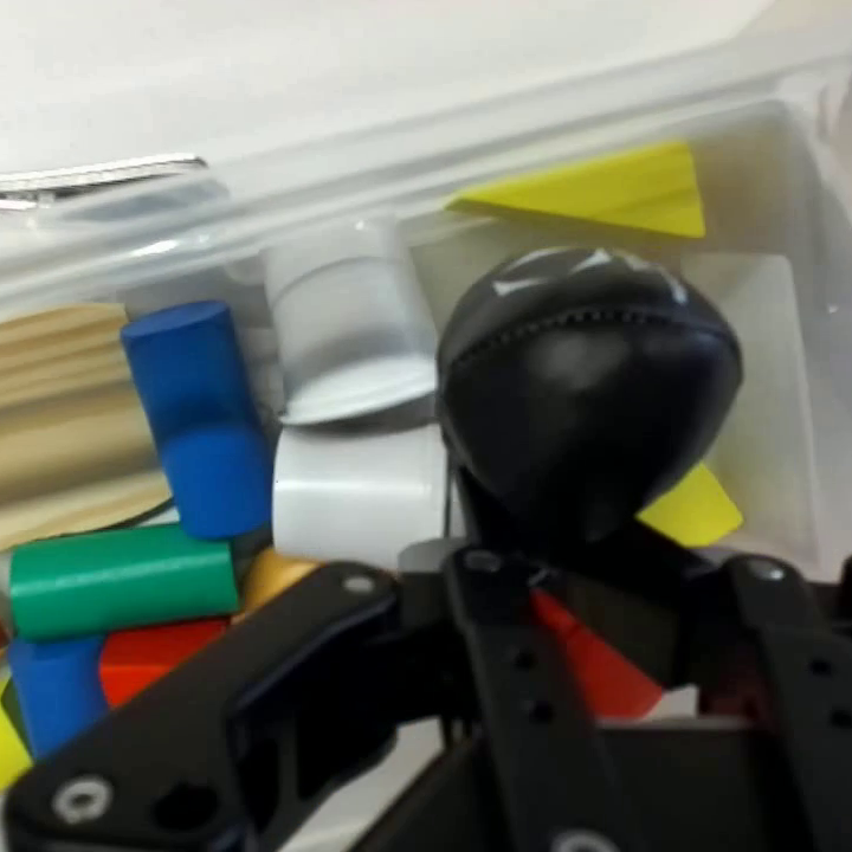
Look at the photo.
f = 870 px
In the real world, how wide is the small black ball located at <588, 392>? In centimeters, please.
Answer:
4.6 centimeters.
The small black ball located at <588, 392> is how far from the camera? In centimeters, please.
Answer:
12.8 centimeters.
